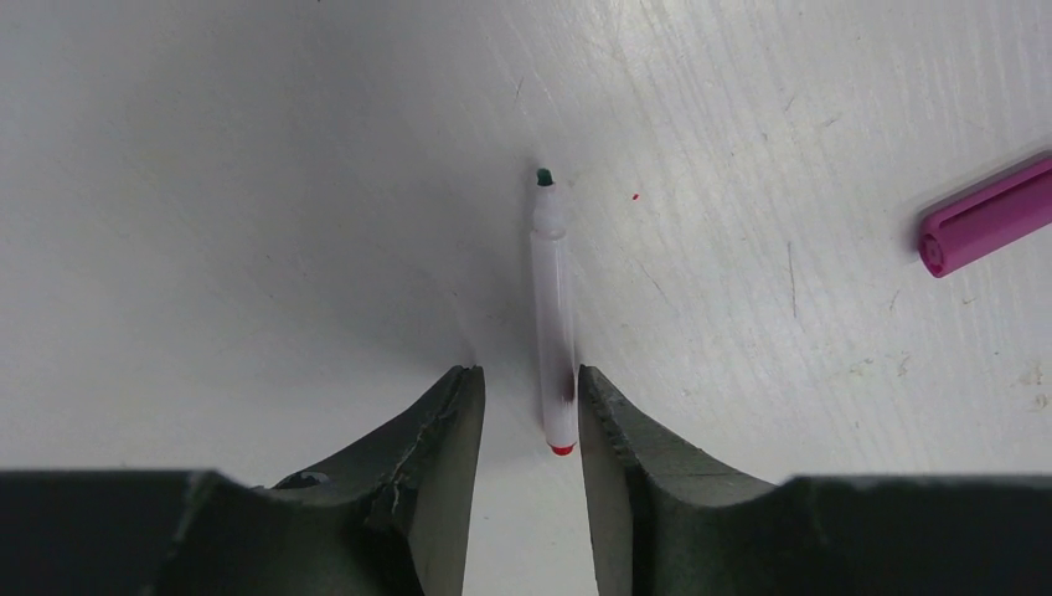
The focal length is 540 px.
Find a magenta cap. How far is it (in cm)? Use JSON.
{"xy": [986, 217], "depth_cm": 12.5}
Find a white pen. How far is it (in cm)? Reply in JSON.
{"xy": [553, 298], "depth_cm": 14.0}
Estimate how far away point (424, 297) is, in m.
0.140
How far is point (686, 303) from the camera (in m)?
0.144
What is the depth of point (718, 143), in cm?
12.1
